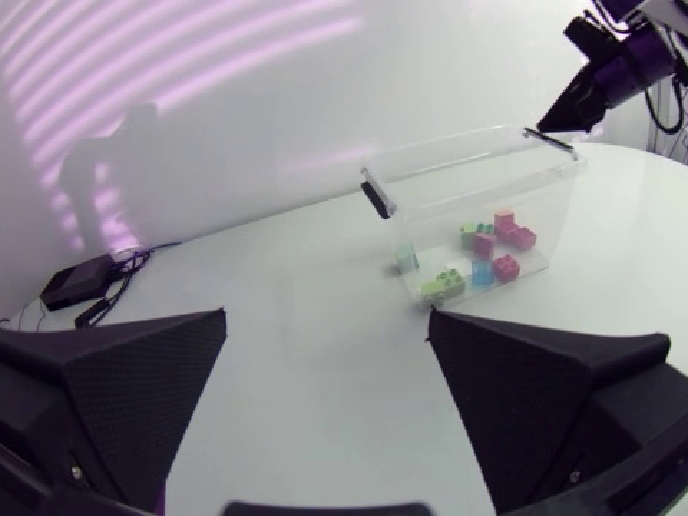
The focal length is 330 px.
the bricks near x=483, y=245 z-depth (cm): 37.2
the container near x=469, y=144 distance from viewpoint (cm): 46.1
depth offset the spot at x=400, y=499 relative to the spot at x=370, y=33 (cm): -33.5
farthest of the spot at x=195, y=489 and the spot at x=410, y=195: spot at x=410, y=195
